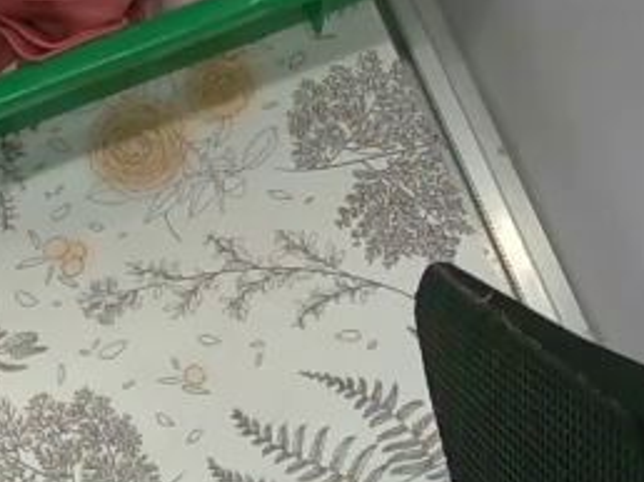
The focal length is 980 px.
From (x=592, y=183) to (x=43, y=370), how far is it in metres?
0.210

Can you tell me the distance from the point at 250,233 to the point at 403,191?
61 millimetres

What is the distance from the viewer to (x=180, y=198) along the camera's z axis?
0.380 m

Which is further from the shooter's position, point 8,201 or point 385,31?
point 385,31

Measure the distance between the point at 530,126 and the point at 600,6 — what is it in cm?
7.4

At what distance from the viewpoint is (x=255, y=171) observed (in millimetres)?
385

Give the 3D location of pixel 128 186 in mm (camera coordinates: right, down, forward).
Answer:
(-76, -21, 379)

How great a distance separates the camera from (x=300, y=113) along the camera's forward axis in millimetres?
393

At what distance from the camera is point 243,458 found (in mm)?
360

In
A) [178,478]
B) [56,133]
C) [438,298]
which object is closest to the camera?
[438,298]

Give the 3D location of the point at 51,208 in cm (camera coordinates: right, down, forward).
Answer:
(-10.5, -1.2, 37.3)

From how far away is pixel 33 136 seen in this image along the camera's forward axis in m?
0.379

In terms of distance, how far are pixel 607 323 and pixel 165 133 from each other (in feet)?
0.591

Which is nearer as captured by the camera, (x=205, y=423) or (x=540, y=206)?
(x=205, y=423)

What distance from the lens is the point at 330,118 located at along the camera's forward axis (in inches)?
15.49

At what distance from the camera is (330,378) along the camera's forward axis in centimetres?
37.0

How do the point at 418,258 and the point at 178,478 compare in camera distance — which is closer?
the point at 178,478

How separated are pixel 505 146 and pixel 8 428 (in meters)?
0.223

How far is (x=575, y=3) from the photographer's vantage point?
339 mm

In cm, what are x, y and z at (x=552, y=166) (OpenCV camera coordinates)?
(8.5, -2.9, 38.8)

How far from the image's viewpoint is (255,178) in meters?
0.385

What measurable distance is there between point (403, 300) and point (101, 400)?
4.64 inches

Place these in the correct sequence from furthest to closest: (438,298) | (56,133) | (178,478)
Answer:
(56,133) → (178,478) → (438,298)
